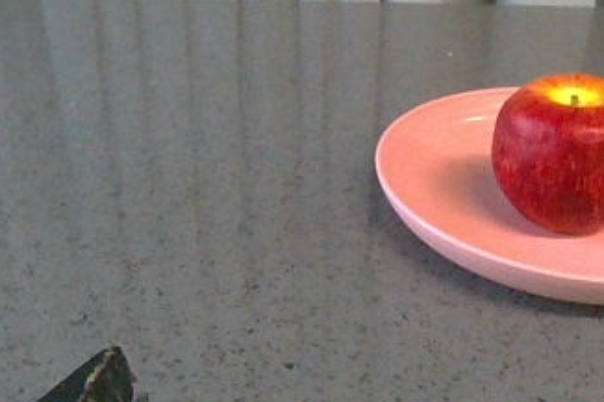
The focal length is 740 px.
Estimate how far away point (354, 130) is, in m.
0.460
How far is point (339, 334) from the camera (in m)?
0.288
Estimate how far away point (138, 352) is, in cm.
27.8
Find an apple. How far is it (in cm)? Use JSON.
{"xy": [575, 136], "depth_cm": 30.8}
